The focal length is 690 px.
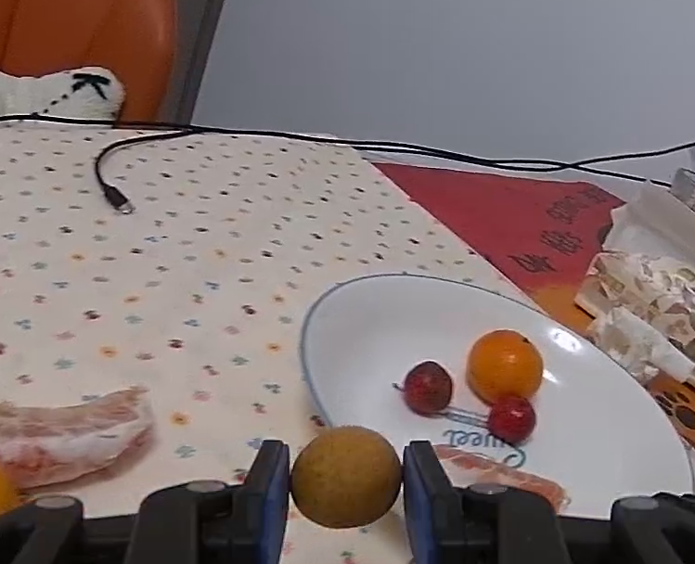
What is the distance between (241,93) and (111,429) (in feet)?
5.151

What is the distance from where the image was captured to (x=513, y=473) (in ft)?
0.921

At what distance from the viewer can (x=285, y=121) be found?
5.139ft

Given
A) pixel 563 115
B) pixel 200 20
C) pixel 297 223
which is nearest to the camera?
pixel 297 223

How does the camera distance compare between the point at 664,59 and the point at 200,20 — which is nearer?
the point at 664,59

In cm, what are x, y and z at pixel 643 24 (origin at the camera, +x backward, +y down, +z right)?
(-89.3, -37.7, 43.0)

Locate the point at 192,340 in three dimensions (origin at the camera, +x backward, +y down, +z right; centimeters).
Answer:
(-33.6, 2.9, -7.7)

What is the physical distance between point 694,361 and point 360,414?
296 millimetres

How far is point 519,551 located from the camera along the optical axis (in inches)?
3.29

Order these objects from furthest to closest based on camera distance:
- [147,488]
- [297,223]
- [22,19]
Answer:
[22,19], [297,223], [147,488]

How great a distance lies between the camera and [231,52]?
1.735 m

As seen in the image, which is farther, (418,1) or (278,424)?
(418,1)

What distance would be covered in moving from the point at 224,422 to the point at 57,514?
0.672 feet

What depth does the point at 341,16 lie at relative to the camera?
4.572 ft

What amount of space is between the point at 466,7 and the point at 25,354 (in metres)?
1.062

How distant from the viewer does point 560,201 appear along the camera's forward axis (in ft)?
2.627

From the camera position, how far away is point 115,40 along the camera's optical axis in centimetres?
79.8

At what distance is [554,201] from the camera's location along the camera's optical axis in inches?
31.01

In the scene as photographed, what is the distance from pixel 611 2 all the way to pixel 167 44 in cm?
64.5

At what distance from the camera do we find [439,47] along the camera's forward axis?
1.201 m

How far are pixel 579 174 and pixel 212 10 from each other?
1206 millimetres

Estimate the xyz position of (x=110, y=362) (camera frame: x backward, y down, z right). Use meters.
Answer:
(-0.300, 0.036, -0.108)

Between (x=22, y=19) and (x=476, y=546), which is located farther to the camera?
(x=22, y=19)
